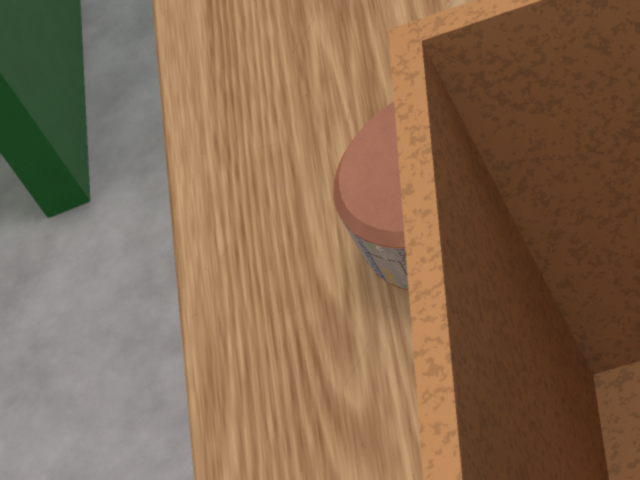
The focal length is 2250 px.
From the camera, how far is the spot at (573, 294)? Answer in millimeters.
757 mm

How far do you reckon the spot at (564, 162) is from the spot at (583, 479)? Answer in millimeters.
100 mm

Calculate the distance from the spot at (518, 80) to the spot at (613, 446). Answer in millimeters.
145 mm

